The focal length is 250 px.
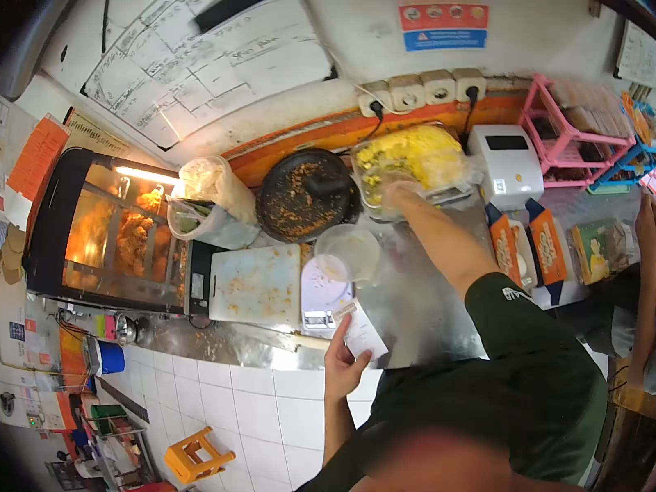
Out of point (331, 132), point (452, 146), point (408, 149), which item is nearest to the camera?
point (452, 146)

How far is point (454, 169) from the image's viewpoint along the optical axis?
1.812 ft

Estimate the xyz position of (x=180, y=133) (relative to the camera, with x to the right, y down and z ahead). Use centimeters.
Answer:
(-49.4, -37.1, 67.0)

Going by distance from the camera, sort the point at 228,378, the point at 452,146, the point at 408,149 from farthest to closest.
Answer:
the point at 228,378, the point at 408,149, the point at 452,146

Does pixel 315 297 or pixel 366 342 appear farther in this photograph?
pixel 315 297

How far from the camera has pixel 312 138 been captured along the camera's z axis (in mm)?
719

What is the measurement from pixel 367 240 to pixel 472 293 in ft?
1.281

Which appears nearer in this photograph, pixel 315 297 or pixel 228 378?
pixel 315 297

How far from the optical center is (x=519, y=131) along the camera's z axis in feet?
1.630

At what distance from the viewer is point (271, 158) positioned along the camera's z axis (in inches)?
32.24

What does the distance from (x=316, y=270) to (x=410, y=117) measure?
0.523 m

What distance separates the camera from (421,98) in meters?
0.519

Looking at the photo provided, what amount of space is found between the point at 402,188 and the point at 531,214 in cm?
41.3

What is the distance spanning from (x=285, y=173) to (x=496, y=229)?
629mm

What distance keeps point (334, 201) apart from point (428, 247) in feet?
1.183

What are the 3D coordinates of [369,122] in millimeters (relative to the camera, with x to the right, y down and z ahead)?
(114, -355, 659)

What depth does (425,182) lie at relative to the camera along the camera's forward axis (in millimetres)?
604

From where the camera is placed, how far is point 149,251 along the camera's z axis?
60.5 centimetres

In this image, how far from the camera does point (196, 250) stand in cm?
78.0

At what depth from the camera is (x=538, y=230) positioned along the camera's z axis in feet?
1.606

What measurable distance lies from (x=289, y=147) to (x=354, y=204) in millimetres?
290

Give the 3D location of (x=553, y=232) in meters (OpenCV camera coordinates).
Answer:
(0.528, -0.036, 0.417)
